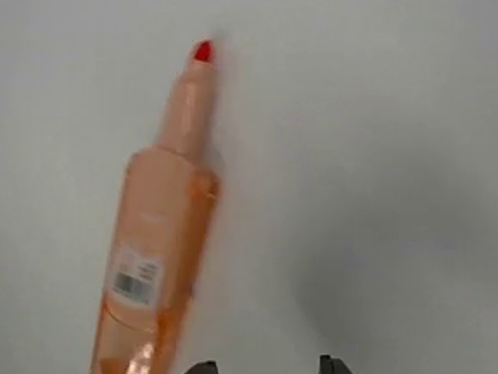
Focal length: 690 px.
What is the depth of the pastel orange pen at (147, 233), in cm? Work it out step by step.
Actual size ≈ 2.6 cm
Endpoints: (116, 227), (203, 245)
Size in pixels = √((203 - 116)² + (245 - 227)²) = 89 px
Depth = focal length × actual size / size in pixels = 690 × 2.6 / 89 = 20.2 cm
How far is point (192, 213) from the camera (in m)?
0.18
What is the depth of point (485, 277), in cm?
16.3
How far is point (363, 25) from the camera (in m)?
0.17
